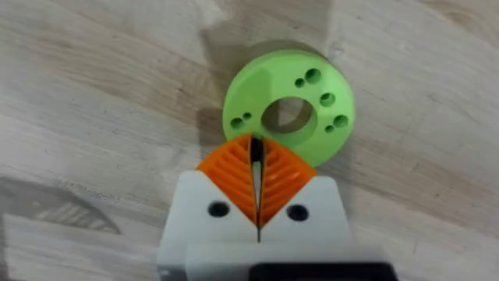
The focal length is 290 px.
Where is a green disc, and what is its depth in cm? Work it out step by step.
Position in the image: (313, 93)
Opposite edges: (230, 83), (353, 122)
Size in pixels = √((353 − 230)² + (122 − 83)²) = 129 px
True size ≈ 8.9 cm
Depth = focal length × true size ÷ size in pixels = 290 × 8.9 ÷ 129 = 20.0 cm
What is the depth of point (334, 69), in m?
0.199
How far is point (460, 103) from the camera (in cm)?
22.1
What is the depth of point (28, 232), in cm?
26.1
